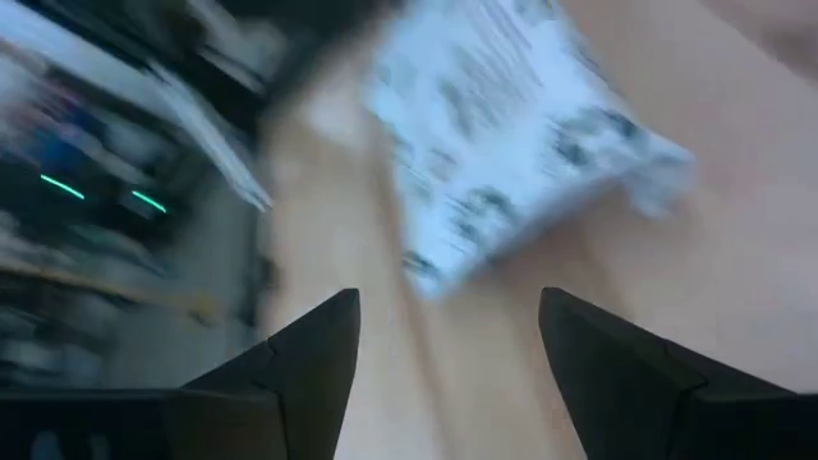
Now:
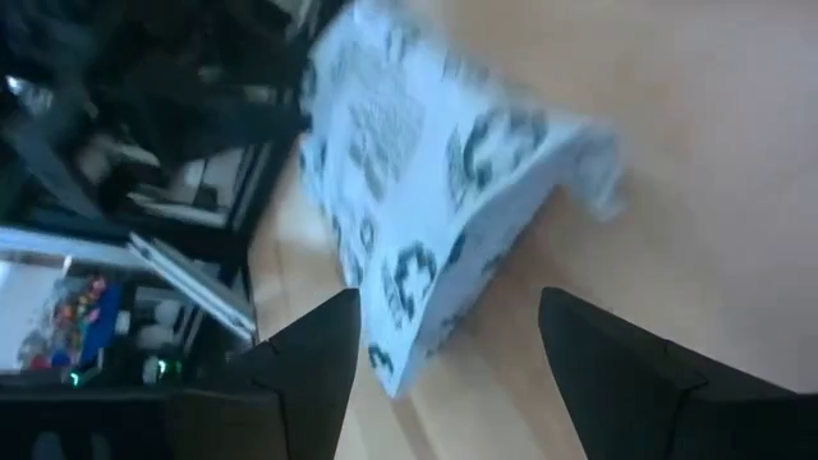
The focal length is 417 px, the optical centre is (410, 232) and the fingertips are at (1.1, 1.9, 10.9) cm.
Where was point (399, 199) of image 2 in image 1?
[490, 148]
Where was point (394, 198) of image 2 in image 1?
[485, 145]
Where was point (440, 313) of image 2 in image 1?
[489, 250]
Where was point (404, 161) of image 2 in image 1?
[506, 119]
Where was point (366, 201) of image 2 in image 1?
[451, 136]
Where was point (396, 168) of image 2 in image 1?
[495, 121]
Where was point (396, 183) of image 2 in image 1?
[492, 133]
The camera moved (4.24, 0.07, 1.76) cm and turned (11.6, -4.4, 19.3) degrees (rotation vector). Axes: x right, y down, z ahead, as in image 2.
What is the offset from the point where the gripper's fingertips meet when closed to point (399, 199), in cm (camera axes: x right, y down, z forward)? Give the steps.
In image 1: (490, 148)
Lens distortion: small
Without the rotation = (490, 148) rotated by (-11.6, 4.4, -19.3) degrees = (503, 205)
Parallax in x = 503 - 399 = 104 px
Pixels from centre = 503 - 410 = 93 px
Depth = (focal length × move right - pixels from centre × move ahead) / parallax = (417 × 4.24 - 93 × 1.76) / 104 = (1768.08 - 163.68) / 104 = 1604.4 / 104 = 15.4 cm
Right of the camera = (x - centre x) × depth / focal length = (399 - 410) × 15.4 / 417 = -0.4 cm
Down from the camera = (y - centre y) × depth / focal length = (199 - 232) × 15.4 / 417 = -1.2 cm
Offset = (right, down, depth) - fingertips = (-0.4, -1.2, 15.4) - (1.1, 1.9, 10.9) = (-1.5, -3.1, 4.5) cm
Between the fingers? no
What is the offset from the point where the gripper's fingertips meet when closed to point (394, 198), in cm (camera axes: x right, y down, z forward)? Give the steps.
In image 1: (485, 145)
Lens distortion: small
Without the rotation = (485, 145) rotated by (-11.6, 4.4, -19.3) degrees = (497, 204)
Parallax in x = 497 - 394 = 103 px
Pixels from centre = 497 - 410 = 87 px
Depth = (focal length × move right - pixels from centre × move ahead) / parallax = (417 × 4.24 - 87 × 1.76) / 103 = (1768.08 - 153.12) / 103 = 1614.96 / 103 = 15.7 cm
Right of the camera = (x - centre x) × depth / focal length = (394 - 410) × 15.7 / 417 = -0.6 cm
Down from the camera = (y - centre y) × depth / focal length = (198 - 232) × 15.7 / 417 = -1.3 cm
Offset = (right, down, depth) - fingertips = (-0.6, -1.3, 15.7) - (1.1, 1.9, 10.9) = (-1.7, -3.2, 4.8) cm
Between the fingers? no
